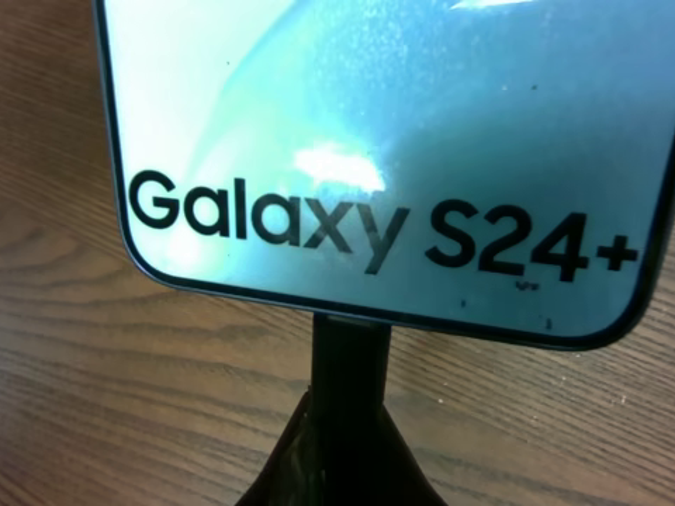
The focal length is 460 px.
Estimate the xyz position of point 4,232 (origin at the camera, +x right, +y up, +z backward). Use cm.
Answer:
(-18.4, 1.1, -25.8)

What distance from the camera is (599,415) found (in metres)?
0.170

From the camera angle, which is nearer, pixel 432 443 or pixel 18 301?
pixel 432 443

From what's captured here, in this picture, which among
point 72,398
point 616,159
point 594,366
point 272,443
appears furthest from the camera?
point 72,398

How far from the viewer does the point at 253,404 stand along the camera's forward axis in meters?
0.207

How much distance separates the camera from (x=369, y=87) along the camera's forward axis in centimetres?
5.4

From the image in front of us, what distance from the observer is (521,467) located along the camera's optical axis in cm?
17.5

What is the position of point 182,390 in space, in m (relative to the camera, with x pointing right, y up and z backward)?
(-0.073, -0.064, -0.217)

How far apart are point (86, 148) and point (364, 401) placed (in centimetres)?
24.1

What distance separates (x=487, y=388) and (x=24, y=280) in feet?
0.794

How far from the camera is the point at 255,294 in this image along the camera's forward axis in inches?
2.57

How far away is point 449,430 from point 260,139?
16.2 cm

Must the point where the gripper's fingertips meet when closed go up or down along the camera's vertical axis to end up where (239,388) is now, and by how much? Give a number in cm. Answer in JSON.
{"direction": "down", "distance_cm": 2.7}

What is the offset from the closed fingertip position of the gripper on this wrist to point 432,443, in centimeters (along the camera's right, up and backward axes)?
(3.5, -4.3, -9.0)

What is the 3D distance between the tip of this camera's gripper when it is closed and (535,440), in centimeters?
11.6

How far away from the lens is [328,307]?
0.063 meters

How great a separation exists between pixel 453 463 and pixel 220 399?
106mm

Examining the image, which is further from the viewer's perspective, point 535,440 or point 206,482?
point 206,482

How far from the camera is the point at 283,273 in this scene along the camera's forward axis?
63 mm

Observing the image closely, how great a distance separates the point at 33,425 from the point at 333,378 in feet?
0.770

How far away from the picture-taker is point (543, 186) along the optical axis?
5.3 centimetres

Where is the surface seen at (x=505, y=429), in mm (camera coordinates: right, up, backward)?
(67, -70, -178)

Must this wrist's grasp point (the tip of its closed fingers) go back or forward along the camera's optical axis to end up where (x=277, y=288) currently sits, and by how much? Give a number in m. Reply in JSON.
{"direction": "back", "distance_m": 0.031}

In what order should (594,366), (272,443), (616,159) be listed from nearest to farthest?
(616,159)
(594,366)
(272,443)

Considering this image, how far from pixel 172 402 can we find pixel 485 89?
0.211m

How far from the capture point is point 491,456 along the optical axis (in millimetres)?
178

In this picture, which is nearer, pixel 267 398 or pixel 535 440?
pixel 535 440
